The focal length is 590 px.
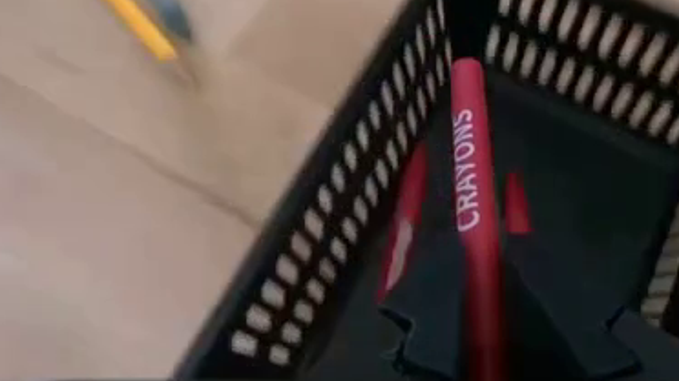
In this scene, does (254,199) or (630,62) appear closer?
(630,62)

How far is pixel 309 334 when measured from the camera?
181 millimetres

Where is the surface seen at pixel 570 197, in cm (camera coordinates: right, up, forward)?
(7.8, -0.3, 19.2)

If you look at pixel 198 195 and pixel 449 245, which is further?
pixel 198 195

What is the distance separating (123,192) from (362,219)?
86mm

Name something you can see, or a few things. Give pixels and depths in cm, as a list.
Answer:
- red crayon [468, 217]: 10.7 cm

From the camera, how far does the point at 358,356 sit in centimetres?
6.5

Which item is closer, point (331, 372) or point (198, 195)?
point (331, 372)

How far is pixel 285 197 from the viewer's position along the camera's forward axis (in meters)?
0.148

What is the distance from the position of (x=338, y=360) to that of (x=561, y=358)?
0.028 metres

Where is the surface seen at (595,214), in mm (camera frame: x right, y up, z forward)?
(86, -8, 189)

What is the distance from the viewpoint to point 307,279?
168mm

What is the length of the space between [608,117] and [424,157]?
0.215 feet

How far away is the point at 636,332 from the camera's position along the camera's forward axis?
0.215ft

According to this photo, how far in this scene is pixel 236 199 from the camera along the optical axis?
0.210 metres

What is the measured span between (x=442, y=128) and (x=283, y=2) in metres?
0.083

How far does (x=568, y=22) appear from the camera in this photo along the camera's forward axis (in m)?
0.174

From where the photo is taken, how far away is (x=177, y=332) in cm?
19.9
